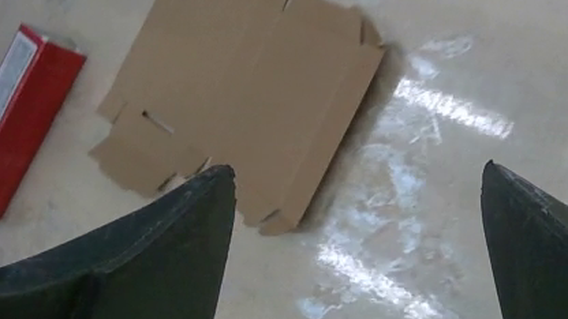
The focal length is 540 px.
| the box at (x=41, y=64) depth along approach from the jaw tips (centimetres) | 25.2 |
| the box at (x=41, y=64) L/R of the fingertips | left |
